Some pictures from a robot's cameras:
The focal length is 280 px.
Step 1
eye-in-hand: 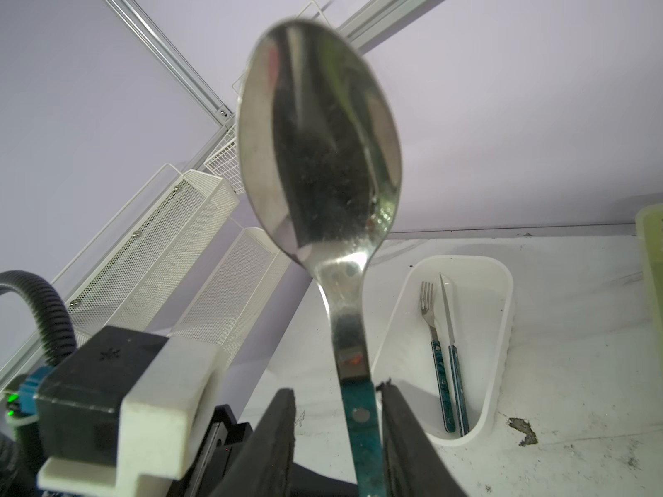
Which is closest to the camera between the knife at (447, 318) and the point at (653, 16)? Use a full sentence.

Of the knife at (447, 318) and the point at (653, 16), the shallower in depth is the point at (653, 16).

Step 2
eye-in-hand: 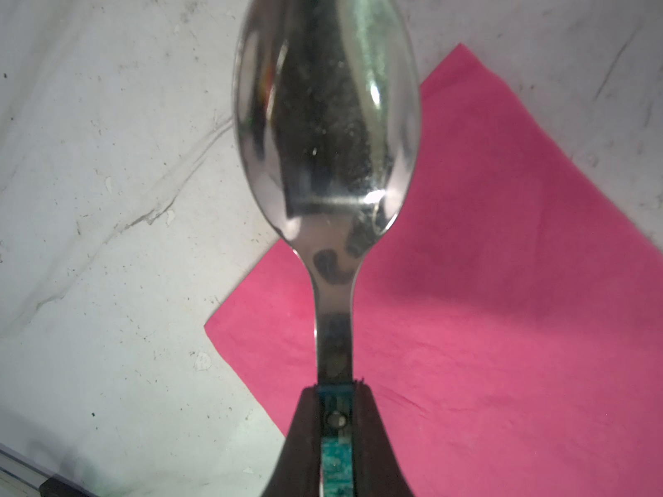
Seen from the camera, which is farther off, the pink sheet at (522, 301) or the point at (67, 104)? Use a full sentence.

In this photo, of the pink sheet at (522, 301) and the point at (67, 104), the more distant one is the point at (67, 104).

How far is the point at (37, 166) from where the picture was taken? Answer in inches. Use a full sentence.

The z-distance from the camera to the point at (37, 166) is 8.4 inches.

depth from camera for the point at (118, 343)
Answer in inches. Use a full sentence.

The range from the camera to the point at (118, 343) is 8.8 inches.

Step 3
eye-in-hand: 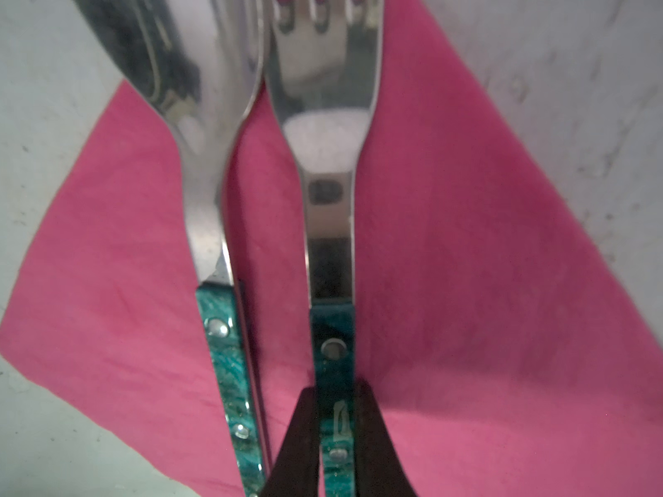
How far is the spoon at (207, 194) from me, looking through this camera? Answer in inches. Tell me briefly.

The spoon at (207, 194) sits 2.7 inches from the camera.

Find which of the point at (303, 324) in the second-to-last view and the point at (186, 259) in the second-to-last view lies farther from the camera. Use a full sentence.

Seen from the camera, of the point at (303, 324) in the second-to-last view and the point at (186, 259) in the second-to-last view the further one is the point at (186, 259) in the second-to-last view.

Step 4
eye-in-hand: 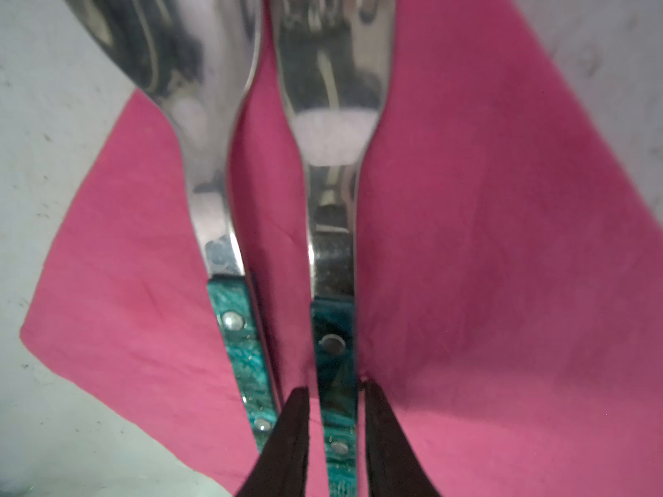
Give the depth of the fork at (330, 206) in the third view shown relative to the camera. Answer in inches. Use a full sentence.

The camera sees the fork at (330, 206) in the third view shown at a depth of 2.6 inches.

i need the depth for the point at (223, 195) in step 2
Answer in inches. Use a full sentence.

The point at (223, 195) in step 2 is at a depth of 6.3 inches.

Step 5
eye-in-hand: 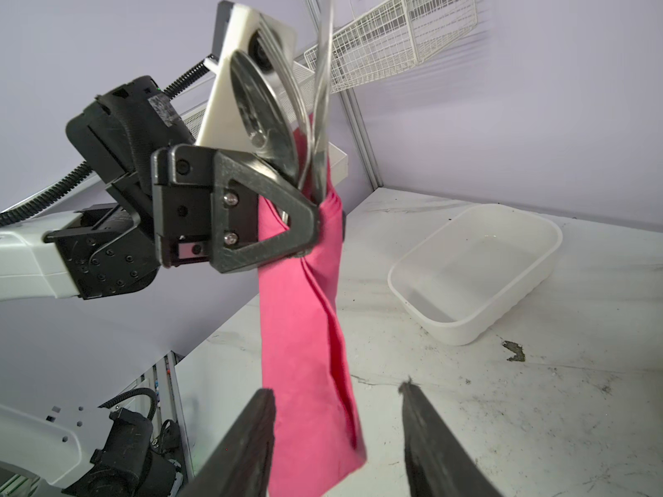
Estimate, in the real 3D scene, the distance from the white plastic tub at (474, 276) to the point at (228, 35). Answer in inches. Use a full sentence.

Going straight from the white plastic tub at (474, 276) to the point at (228, 35) covers 18.6 inches.

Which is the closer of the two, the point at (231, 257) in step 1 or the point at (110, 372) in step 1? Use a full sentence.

In the depth comparison of the point at (231, 257) in step 1 and the point at (110, 372) in step 1, the closer one is the point at (110, 372) in step 1.

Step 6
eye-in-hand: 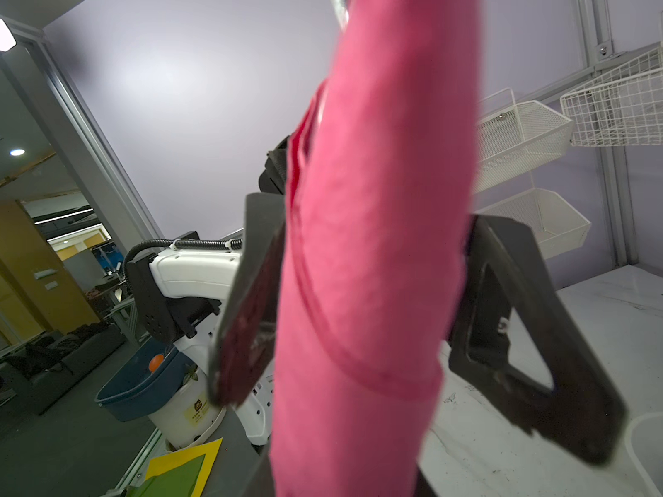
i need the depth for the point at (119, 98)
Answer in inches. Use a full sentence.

In camera coordinates, the point at (119, 98) has a depth of 24.4 inches.

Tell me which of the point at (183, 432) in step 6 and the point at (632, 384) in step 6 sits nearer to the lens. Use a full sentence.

When the point at (183, 432) in step 6 and the point at (632, 384) in step 6 are compared by distance to the camera, the closer is the point at (632, 384) in step 6.

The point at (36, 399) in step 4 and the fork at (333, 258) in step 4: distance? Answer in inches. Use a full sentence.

The straight-line distance between the point at (36, 399) in step 4 and the fork at (333, 258) in step 4 is 7.6 inches.

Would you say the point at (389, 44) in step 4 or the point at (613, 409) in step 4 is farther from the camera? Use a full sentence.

Checking the point at (389, 44) in step 4 against the point at (613, 409) in step 4, the farther from the camera turns out to be the point at (613, 409) in step 4.

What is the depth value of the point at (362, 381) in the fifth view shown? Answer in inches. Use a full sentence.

The scene depth at the point at (362, 381) in the fifth view shown is 17.0 inches.

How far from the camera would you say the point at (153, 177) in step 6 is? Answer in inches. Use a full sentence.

The distance from the camera to the point at (153, 177) in step 6 comes out to 26.3 inches.

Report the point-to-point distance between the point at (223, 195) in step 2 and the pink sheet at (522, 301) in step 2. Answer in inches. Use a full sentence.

The point at (223, 195) in step 2 and the pink sheet at (522, 301) in step 2 sit about 6.1 inches from each other.

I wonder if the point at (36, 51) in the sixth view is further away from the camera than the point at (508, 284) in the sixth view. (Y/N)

Y.

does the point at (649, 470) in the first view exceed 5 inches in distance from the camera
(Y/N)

Y.

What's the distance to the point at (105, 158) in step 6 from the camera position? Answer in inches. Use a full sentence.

From where the picture was taken, the point at (105, 158) in step 6 is about 25.2 inches away.

